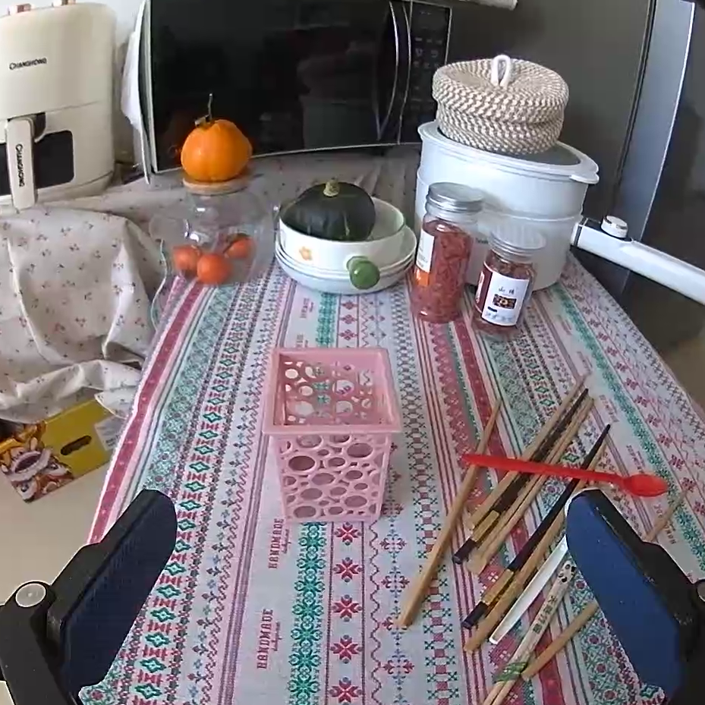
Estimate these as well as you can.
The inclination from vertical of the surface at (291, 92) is 2 degrees.
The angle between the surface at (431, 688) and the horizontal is 0 degrees.
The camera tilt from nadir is 52 degrees.
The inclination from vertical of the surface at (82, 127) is 0 degrees.
